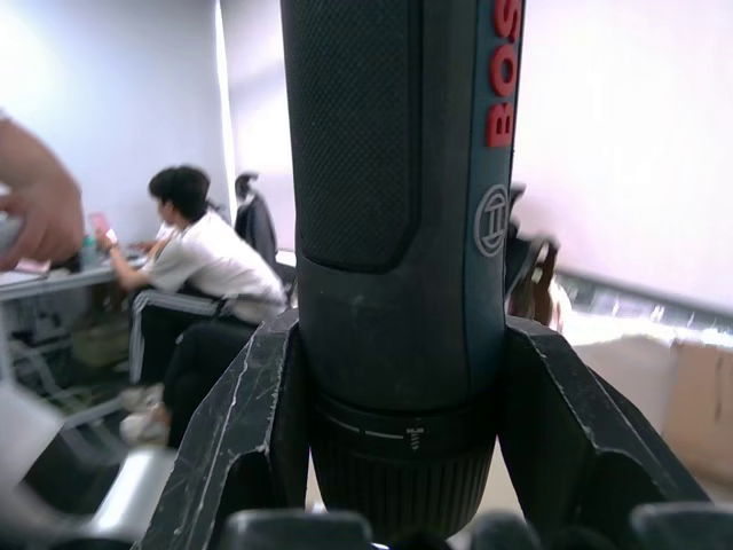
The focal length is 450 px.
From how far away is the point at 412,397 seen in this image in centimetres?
7.2

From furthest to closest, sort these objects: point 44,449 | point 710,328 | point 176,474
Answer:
1. point 710,328
2. point 44,449
3. point 176,474

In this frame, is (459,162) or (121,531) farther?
(121,531)

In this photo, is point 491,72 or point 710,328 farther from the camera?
point 710,328

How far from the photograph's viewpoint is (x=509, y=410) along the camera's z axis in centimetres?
8.2

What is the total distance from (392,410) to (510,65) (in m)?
0.06

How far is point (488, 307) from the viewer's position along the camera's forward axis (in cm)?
7.1

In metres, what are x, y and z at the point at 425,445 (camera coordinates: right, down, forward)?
(0.010, 0.030, 0.075)

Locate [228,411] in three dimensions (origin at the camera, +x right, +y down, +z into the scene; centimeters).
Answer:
(-1.9, 2.0, 6.2)

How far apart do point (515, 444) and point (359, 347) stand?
0.04 meters

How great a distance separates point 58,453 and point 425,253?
0.30 meters

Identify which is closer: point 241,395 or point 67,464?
point 241,395

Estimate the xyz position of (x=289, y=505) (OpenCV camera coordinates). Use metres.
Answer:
(-0.011, 0.033, 0.062)

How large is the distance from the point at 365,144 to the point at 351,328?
0.03 metres

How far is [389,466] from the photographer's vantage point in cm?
7.7

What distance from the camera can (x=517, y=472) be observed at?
8.1cm

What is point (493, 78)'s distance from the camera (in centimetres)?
6.0

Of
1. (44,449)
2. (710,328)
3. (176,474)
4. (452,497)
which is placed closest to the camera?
(176,474)

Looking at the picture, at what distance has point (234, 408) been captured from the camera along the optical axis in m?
0.06

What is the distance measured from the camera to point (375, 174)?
0.06 m

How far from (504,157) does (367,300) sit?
1.15 inches

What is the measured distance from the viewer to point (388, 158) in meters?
0.06

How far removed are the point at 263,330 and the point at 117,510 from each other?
0.27 metres
